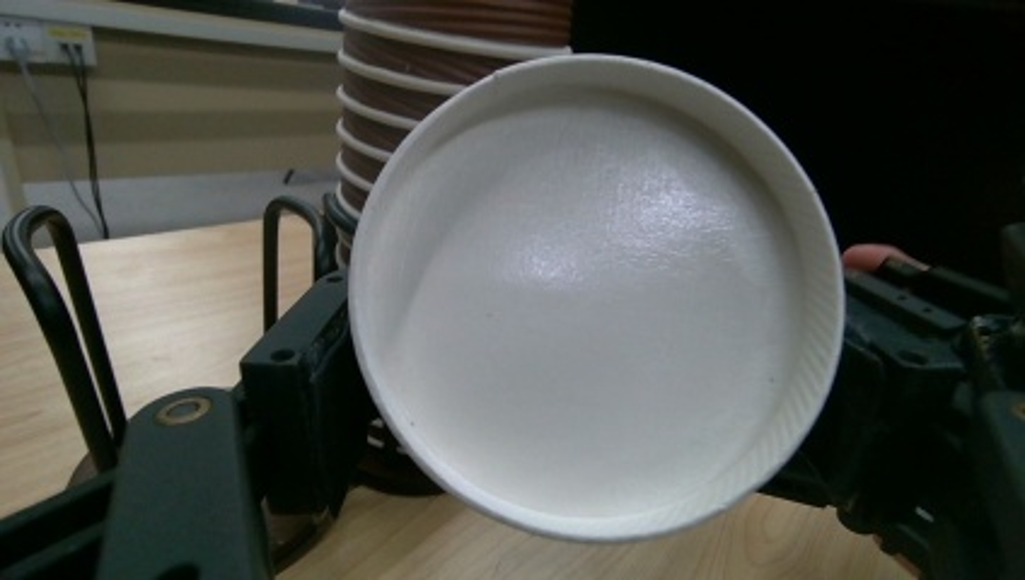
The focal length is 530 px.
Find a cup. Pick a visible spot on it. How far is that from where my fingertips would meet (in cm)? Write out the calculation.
Where the fingertips would meet: at (557, 325), depth ≈ 11.4 cm
Cup: at (593, 291), depth ≈ 7.7 cm
Ahead = object depth - fingertip depth = 7.7 - 11.4 = -3.7 cm
Right of the fingertips ≈ 0.2 cm
Down from the fingertips ≈ -0.7 cm
Total distance = sqrt(ahead^2 + right^2 + down^2) = sqrt((-3.7)^2 + 0.2^2 + (-0.7)^2) = 3.8 cm
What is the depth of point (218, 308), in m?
0.361
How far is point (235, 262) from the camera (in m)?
0.419
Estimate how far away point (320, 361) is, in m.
0.074
